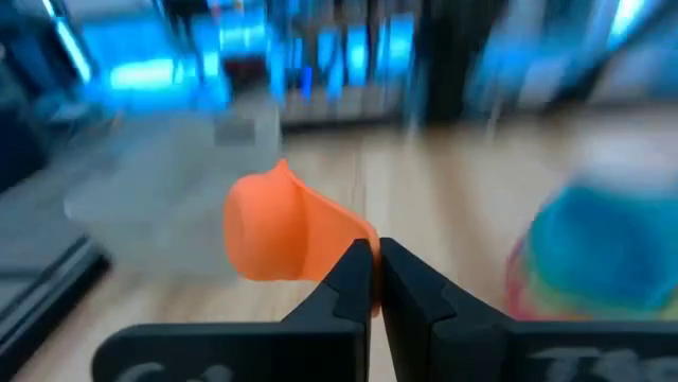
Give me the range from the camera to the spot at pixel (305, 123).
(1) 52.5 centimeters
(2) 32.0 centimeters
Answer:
1
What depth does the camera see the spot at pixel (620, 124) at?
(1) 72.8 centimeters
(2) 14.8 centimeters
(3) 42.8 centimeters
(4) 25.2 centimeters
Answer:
3
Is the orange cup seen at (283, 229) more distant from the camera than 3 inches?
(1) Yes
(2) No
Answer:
1
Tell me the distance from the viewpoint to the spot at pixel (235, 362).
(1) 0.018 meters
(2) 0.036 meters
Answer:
2
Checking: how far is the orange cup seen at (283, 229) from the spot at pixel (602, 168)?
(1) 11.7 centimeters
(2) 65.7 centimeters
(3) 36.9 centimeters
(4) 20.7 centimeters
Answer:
3
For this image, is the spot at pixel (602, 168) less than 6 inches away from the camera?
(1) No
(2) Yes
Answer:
1
